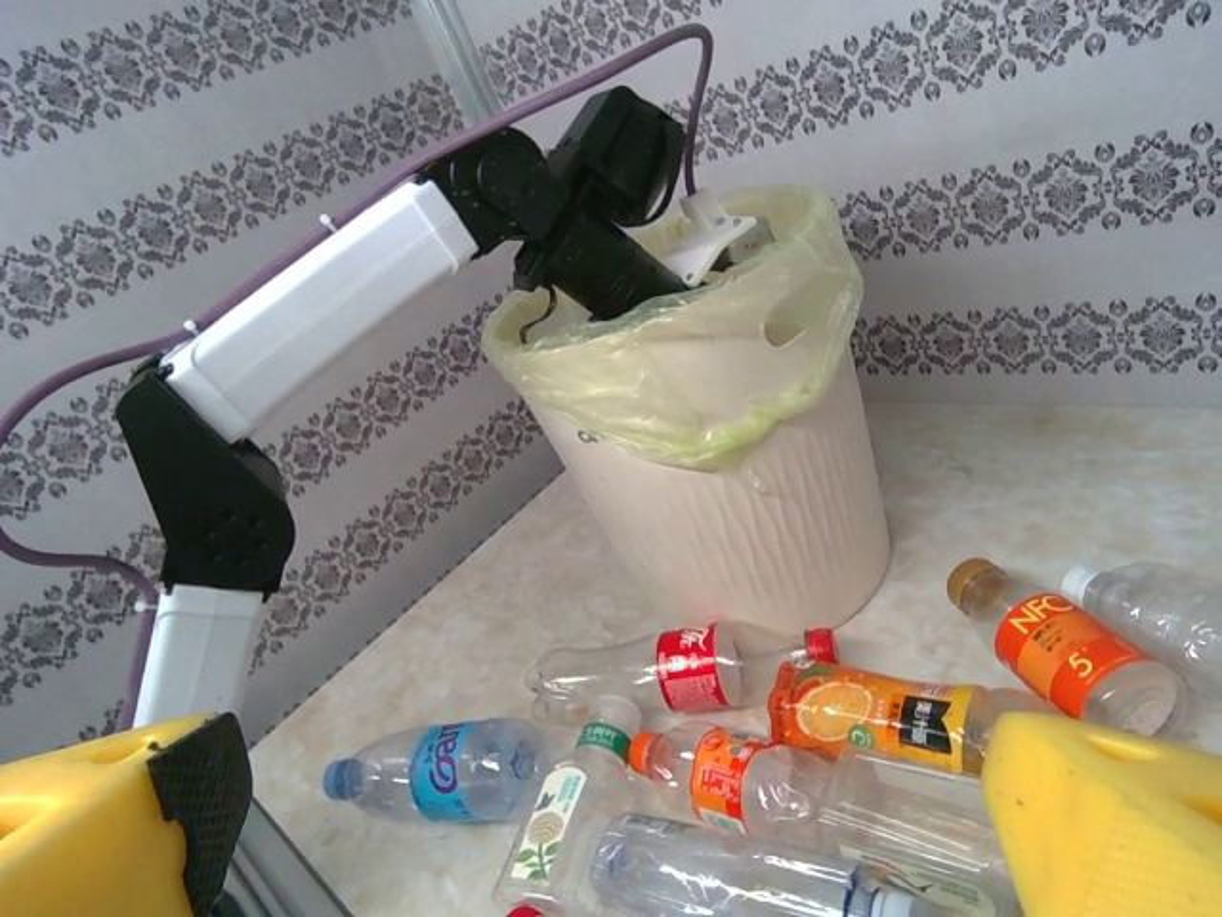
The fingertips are 362 millimetres off the table.
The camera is 432 millimetres above the table.
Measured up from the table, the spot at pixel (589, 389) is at 268 millimetres.
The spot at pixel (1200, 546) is 0 millimetres above the table.
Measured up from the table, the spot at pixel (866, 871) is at 36 millimetres.
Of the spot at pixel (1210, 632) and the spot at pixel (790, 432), the spot at pixel (1210, 632) is lower.
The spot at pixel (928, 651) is 0 millimetres above the table.
